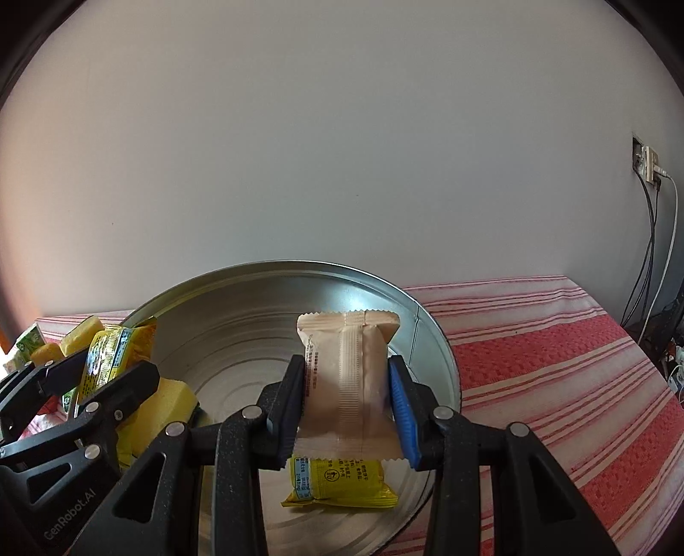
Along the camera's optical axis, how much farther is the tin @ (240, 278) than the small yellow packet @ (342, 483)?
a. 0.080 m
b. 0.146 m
b
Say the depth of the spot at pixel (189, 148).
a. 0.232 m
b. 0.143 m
a
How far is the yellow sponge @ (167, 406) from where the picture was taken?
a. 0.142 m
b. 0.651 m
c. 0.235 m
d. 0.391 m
a
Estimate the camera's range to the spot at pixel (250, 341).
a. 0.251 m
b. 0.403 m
a
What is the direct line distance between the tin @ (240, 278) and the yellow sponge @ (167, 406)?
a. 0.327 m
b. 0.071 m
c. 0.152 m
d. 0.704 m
c
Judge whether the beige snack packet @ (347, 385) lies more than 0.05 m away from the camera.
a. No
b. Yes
b
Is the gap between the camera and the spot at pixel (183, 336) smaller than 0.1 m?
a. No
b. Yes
a
